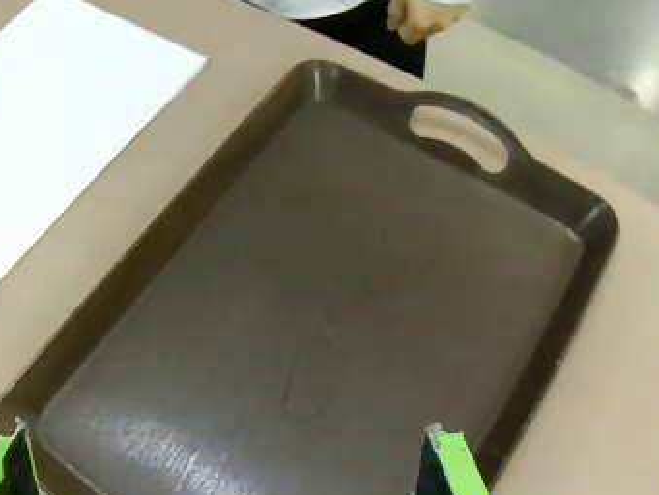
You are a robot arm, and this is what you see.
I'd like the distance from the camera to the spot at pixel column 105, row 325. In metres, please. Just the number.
0.460
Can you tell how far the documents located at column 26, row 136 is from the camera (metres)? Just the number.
0.551
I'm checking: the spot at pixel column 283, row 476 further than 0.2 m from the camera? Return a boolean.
true
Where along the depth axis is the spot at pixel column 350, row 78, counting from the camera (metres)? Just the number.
0.553
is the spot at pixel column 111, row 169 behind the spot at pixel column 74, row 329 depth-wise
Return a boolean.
true
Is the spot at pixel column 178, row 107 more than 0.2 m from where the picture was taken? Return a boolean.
true
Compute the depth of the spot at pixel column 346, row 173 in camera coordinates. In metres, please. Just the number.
0.529
